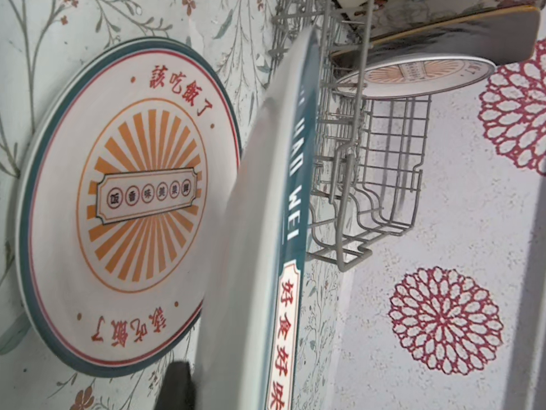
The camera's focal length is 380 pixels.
### Could you estimate how far the sunburst plate at (x=139, y=203) is from the camera? Answer in centimeters. Roughly is fine. Answer in a sentence.
The distance from the camera to the sunburst plate at (x=139, y=203) is 21 centimetres.

### Need to know the nearer one: the spot at (x=137, y=148) or the spot at (x=190, y=374). Answer in a sentence.
Comparing the spot at (x=137, y=148) and the spot at (x=190, y=374), the smaller distance from the camera belongs to the spot at (x=190, y=374).

### Not the pixel distance, the real one: how far is the spot at (x=504, y=142) from the sunburst plate at (x=139, y=203)? Answer in centimeters. Roughly is fine. Answer in a sentence.
The direct distance between the spot at (x=504, y=142) and the sunburst plate at (x=139, y=203) works out to 67 centimetres.

### Checking: how far is the spot at (x=413, y=266) from my camera right now? Answer in centimeters. Roughly is fine. Answer in a sentence.
Seen from the camera, the spot at (x=413, y=266) lies at a depth of 76 centimetres.

### In this picture, how far from the camera is the spot at (x=395, y=269)? Answer in centimeters. Roughly is fine. Answer in a sentence.
The camera is separated from the spot at (x=395, y=269) by 78 centimetres.

### What's the range from the camera to the spot at (x=187, y=106)? Answer in centimeters. Roughly is fine. Answer in a sentence.
From where the picture was taken, the spot at (x=187, y=106) is about 24 centimetres away.

